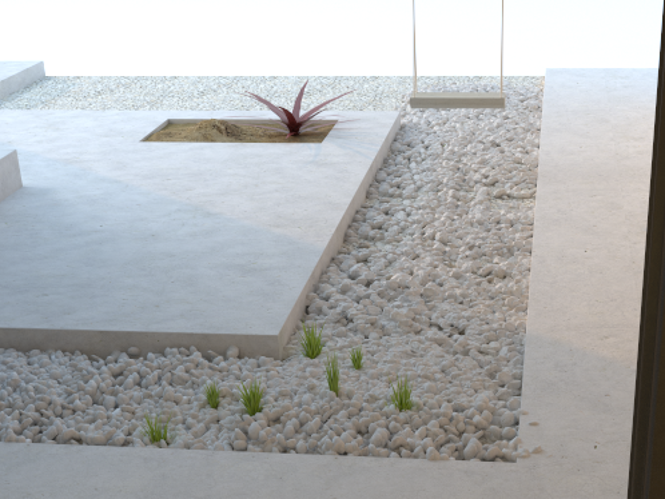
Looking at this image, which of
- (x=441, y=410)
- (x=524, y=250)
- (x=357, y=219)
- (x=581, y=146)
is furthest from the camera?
(x=581, y=146)

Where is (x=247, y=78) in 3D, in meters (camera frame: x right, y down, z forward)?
(-0.61, -1.23, 8.83)

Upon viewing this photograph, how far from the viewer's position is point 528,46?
526 inches

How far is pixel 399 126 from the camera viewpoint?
711 centimetres

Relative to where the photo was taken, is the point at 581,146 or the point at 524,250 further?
the point at 581,146

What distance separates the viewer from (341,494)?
3100mm

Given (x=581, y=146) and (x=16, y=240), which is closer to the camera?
(x=16, y=240)

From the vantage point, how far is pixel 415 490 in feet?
10.2

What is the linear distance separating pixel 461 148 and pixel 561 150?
0.56 m

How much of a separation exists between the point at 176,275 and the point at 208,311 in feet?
1.37

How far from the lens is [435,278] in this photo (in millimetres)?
4688

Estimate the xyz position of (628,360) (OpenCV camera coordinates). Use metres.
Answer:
(0.97, 0.36, 3.81)

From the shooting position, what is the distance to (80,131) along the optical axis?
22.8 feet

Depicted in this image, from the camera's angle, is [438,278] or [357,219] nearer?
[438,278]

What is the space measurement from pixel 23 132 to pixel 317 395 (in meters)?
3.83

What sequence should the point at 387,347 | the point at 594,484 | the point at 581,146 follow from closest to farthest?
the point at 594,484 → the point at 387,347 → the point at 581,146

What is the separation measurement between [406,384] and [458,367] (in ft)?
1.20

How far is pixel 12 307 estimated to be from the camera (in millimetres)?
4355

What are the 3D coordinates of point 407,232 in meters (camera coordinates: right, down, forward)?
(0.34, -0.07, 5.32)

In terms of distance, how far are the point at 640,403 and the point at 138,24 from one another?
1474 cm

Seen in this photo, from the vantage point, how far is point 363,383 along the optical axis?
3.77 m

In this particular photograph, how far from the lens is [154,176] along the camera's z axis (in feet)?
19.6

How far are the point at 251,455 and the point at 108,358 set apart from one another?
2.99ft
